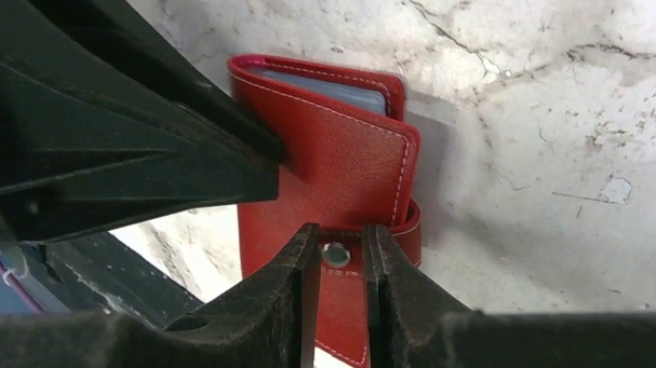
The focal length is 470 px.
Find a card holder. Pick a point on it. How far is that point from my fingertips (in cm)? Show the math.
Where the fingertips would meet: pixel (342, 232), depth: about 14.9 cm
Card holder: pixel (346, 172), depth: about 15.4 cm
Ahead = object depth - fingertip depth = 15.4 - 14.9 = 0.5 cm
Right of the fingertips: about 0.1 cm
Down from the fingertips: about -1.9 cm
Straight-line distance = sqrt(ahead^2 + right^2 + down^2) = sqrt(0.5^2 + 0.1^2 + (-1.9)^2) = 2.0 cm
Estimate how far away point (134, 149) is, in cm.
13.6
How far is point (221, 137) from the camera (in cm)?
14.3
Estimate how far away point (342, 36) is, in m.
0.158
